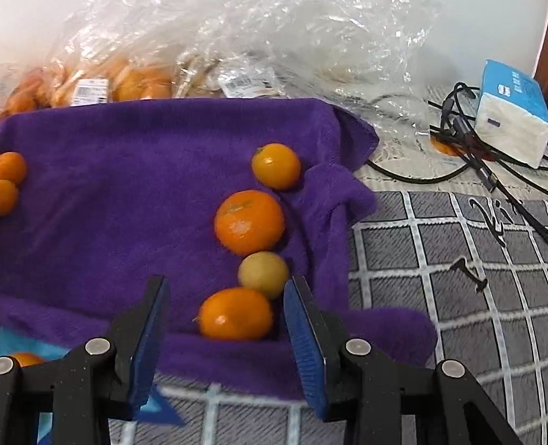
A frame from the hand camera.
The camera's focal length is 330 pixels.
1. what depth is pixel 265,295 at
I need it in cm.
17.0 centimeters
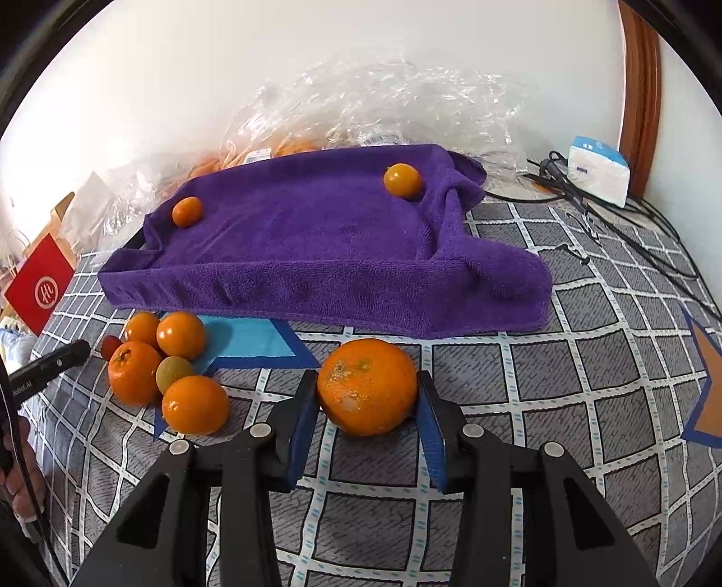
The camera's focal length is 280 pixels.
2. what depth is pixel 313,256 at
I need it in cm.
19.5 centimeters
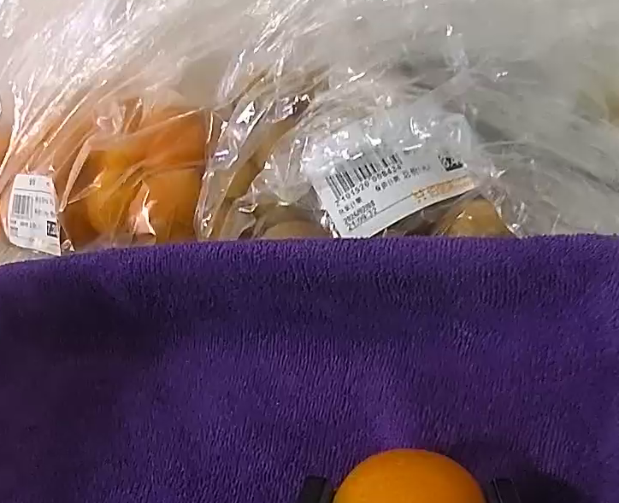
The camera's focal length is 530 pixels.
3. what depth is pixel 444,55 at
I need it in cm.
16.8 centimeters
